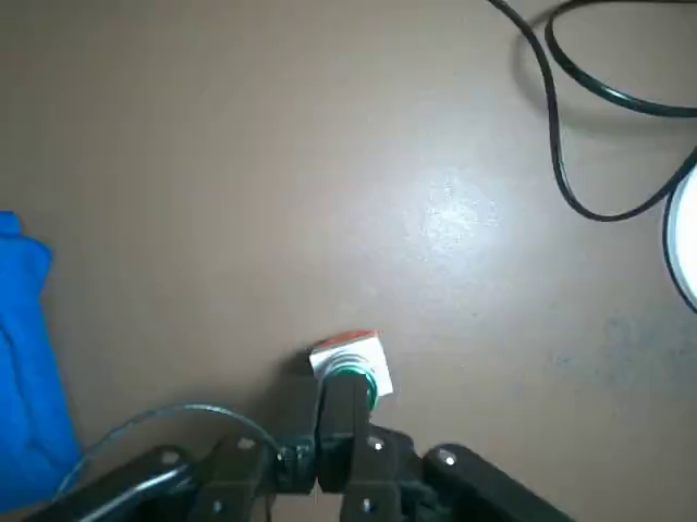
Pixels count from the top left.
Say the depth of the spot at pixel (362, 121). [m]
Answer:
0.25m
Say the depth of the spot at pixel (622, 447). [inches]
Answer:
10in
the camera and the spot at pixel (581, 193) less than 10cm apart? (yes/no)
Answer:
no
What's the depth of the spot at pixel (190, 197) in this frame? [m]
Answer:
0.26m
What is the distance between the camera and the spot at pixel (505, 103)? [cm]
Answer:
25cm
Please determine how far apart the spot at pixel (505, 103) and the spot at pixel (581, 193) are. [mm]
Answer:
71mm
